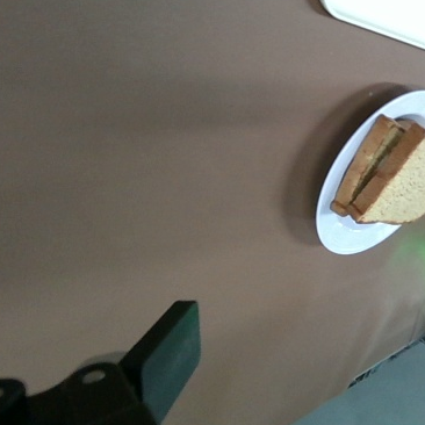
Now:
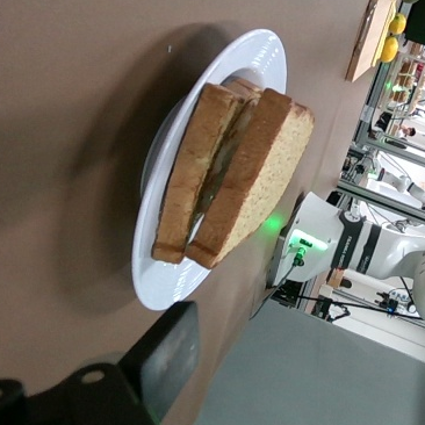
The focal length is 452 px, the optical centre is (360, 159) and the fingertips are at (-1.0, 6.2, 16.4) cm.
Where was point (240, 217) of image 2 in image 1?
[382, 198]
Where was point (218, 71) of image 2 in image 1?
[392, 109]
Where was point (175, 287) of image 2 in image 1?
[339, 236]
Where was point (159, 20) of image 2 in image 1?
[367, 77]
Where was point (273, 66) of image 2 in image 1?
out of view
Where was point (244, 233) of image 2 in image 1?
[387, 216]
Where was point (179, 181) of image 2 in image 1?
[354, 167]
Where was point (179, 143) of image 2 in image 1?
[359, 144]
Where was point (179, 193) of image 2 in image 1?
[352, 173]
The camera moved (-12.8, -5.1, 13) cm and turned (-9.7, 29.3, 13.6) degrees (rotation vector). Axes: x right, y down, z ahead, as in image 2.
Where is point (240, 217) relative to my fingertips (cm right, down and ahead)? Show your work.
Same point in image 1: (382, 198)
Lens distortion: small
Corrected for the turn = (382, 198) rotated by (9.7, -29.3, -13.6) degrees = (137, 143)
Disparity in x = 137 - 240 = -103 px
Pixels from centre = 137 - 360 = -223 px
Depth = (focal length × move right - pixels from centre × move ahead) / disparity = (452 × (-12.8) - (-223) × 13) / (-103) = (-5785.6 - (-2899)) / (-103) = -2886.6 / (-103) = 28.0 cm
Right of the camera = (x - centre x) × depth / focal length = (240 - 360) × 28.0 / 452 = -7.4 cm
Down from the camera = (y - centre y) × depth / focal length = (217 - 159) × 28.0 / 452 = 3.6 cm
Offset = (right, down, depth) - fingertips = (-7.4, 3.6, 28.0) - (-1.0, 6.2, 16.4) = (-6.4, -2.6, 11.6) cm
Between the fingers? no
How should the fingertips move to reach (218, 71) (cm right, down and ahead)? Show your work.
Same point in image 1: (392, 109)
Lens distortion: small
Corrected for the turn = (392, 109) rotated by (9.7, -29.3, -13.6) degrees = (119, 41)
Disparity in x = 119 - 218 = -99 px
Pixels from centre = 119 - 360 = -241 px
Depth = (focal length × move right - pixels from centre × move ahead) / disparity = (452 × (-12.8) - (-241) × 13) / (-99) = (-5785.6 - (-3133)) / (-99) = -2652.6 / (-99) = 26.8 cm
Right of the camera = (x - centre x) × depth / focal length = (218 - 360) × 26.8 / 452 = -8.4 cm
Down from the camera = (y - centre y) × depth / focal length = (71 - 159) × 26.8 / 452 = -5.2 cm
Offset = (right, down, depth) - fingertips = (-8.4, -5.2, 26.8) - (-1.0, 6.2, 16.4) = (-7.4, -11.4, 10.4) cm
Between the fingers? no
